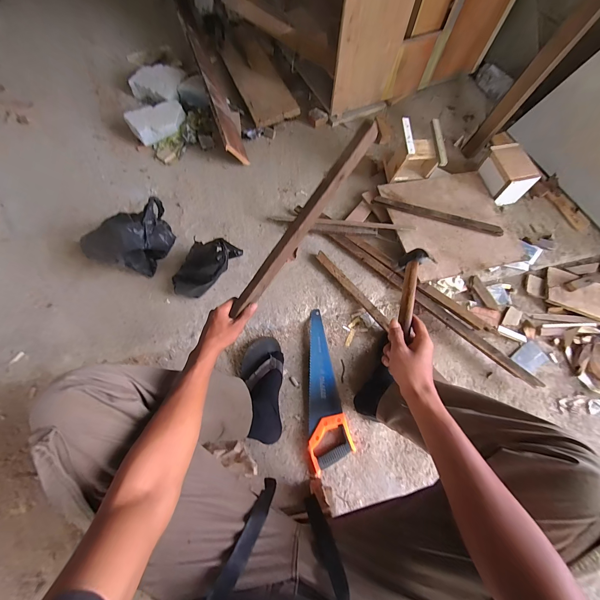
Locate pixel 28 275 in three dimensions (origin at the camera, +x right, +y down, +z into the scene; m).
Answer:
(-0.863, -0.078, 0.884)

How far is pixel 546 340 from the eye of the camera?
861 mm

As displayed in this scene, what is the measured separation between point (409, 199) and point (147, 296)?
35.97 inches

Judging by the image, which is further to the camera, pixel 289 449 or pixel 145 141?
pixel 145 141

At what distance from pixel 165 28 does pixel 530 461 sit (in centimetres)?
208.6

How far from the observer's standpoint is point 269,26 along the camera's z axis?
1.308 metres

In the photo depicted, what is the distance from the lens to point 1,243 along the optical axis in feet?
3.039

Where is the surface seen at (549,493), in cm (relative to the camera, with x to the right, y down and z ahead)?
(29.8, 23.1, 33.2)

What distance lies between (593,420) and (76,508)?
3.927 feet

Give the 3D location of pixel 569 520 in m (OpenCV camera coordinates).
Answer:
(0.308, 0.252, 0.317)

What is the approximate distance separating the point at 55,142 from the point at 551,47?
1.750m

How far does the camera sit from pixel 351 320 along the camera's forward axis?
884mm

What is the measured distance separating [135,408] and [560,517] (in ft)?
1.822

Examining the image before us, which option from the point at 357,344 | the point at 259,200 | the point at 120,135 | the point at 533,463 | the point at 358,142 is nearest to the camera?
the point at 533,463

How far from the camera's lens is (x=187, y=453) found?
0.384 meters

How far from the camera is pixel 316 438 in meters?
0.748

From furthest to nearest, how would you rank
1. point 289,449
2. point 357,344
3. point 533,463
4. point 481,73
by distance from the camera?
1. point 481,73
2. point 357,344
3. point 289,449
4. point 533,463

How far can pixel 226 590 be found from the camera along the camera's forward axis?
346 mm

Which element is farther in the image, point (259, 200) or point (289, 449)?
point (259, 200)

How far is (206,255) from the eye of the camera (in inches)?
29.50

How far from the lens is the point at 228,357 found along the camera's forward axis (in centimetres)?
84.1

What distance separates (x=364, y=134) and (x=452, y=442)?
49.3 cm

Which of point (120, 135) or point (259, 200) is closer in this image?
point (259, 200)
